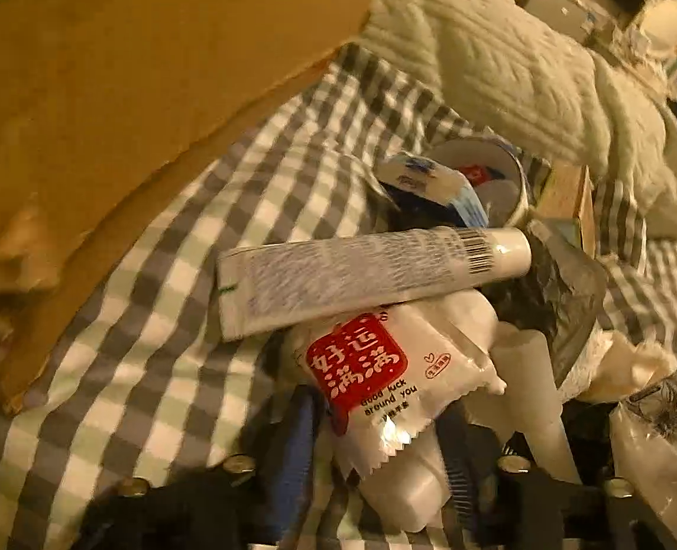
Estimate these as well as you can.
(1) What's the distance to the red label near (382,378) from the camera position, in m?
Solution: The camera is 0.110 metres from the red label near (382,378).
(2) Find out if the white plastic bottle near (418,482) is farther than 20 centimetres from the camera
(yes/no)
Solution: no
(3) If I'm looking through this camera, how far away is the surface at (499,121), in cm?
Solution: I'd say 27.6 centimetres.
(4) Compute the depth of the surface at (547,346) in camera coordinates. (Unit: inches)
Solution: The depth is 5.3 inches.
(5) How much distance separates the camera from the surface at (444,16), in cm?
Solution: I'd say 25.0 centimetres.
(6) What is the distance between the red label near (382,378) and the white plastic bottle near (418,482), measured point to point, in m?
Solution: Approximately 0.045 metres.
